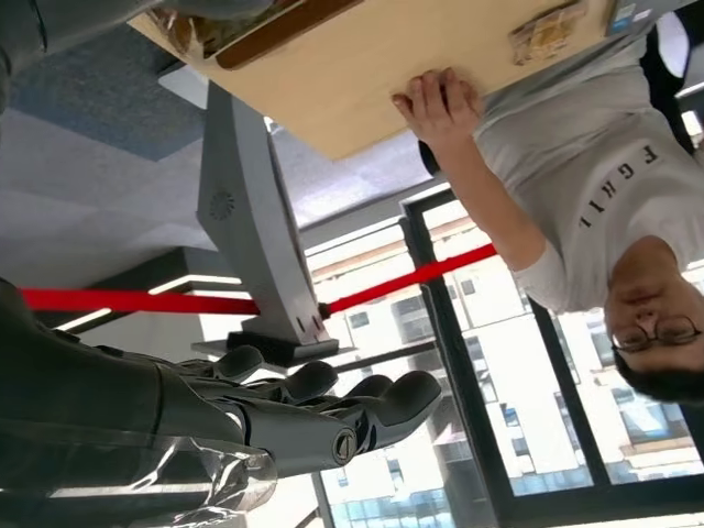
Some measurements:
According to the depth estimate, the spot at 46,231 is 2.51 meters from the camera.
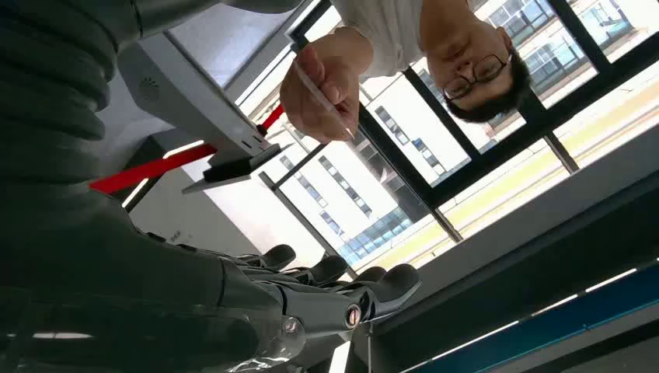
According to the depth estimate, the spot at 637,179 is 3.01 meters from the camera.
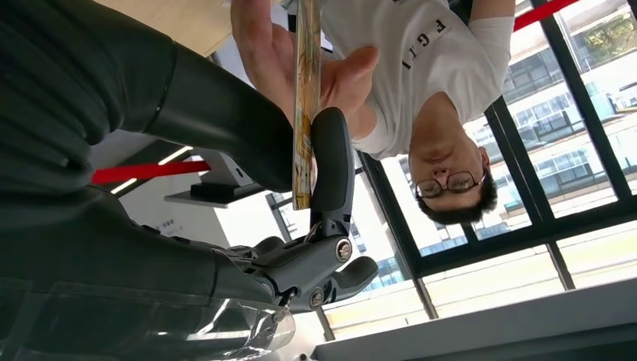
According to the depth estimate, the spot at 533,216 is 3.48 meters from the camera.
